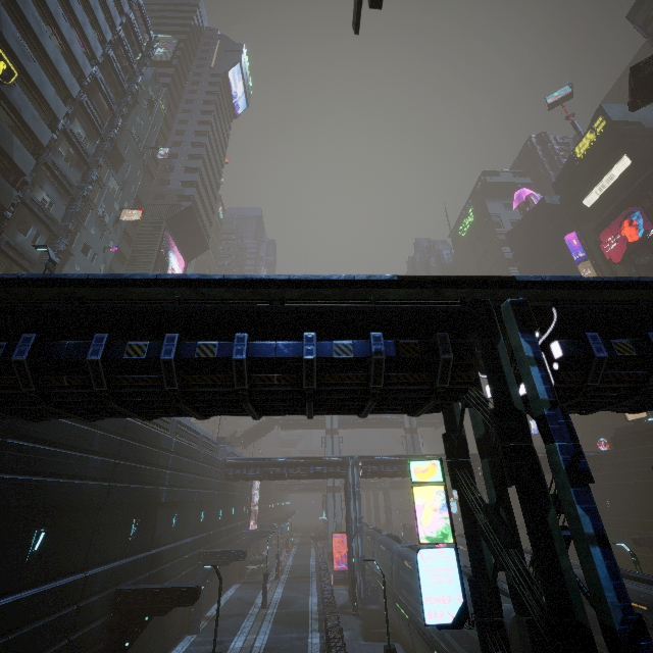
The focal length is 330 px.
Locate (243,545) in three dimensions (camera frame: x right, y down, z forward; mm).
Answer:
(-10267, 27022, 40312)

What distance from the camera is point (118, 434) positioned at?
49.0 ft

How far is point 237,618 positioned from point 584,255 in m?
69.1

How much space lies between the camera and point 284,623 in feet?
80.9

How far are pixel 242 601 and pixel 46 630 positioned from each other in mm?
25181

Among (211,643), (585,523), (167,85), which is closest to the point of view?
(585,523)

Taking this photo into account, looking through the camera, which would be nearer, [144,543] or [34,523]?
[34,523]

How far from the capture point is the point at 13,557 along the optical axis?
9.83m

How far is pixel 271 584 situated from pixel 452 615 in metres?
38.6

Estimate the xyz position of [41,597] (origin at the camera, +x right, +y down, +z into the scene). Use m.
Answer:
(-9.23, 8.76, 10.56)

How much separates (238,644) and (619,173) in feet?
212

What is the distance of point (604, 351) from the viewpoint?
6535 mm

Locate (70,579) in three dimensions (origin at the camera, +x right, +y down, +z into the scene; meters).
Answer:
(-9.34, 9.23, 11.93)

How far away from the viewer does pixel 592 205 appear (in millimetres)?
47531

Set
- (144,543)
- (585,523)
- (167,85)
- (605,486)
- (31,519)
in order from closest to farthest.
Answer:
(585,523) < (31,519) < (144,543) < (605,486) < (167,85)

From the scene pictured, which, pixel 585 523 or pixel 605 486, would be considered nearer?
pixel 585 523

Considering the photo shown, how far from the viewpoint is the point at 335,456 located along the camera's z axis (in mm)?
32875

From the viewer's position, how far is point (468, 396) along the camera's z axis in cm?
718

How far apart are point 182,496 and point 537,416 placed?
75.8 ft

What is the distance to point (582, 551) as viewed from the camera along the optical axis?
5.16m

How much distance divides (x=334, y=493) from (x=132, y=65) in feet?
204

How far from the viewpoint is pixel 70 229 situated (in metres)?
26.1

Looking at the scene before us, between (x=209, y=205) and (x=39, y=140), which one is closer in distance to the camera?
(x=39, y=140)
